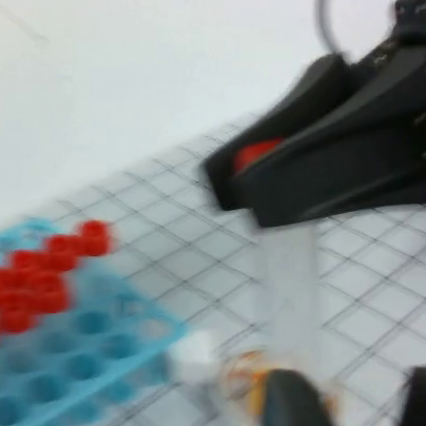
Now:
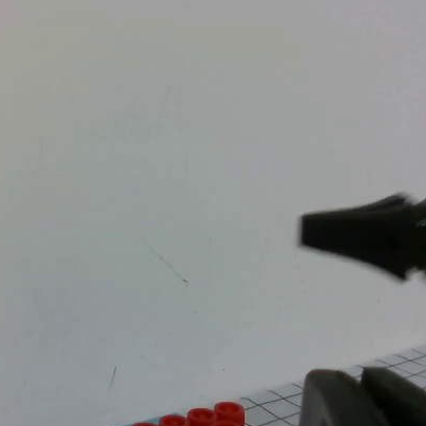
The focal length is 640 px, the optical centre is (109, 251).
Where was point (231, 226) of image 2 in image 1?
out of view
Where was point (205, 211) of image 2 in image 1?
out of view
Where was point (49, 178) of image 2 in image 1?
out of view
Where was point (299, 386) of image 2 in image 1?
[188, 159]
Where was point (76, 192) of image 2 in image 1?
out of view
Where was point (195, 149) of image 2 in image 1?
out of view
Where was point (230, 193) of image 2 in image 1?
out of view
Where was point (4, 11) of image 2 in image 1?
out of view
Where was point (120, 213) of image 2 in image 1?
out of view
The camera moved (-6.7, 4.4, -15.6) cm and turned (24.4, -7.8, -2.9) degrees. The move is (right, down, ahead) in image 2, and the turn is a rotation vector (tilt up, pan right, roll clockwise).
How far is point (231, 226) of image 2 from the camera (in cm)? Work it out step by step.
In image 1: out of view, so can't triangulate
Depth by eye ≈ 83.2 cm
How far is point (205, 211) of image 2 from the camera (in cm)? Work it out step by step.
In image 1: out of view, so can't triangulate
Depth by eye ≈ 80.5 cm
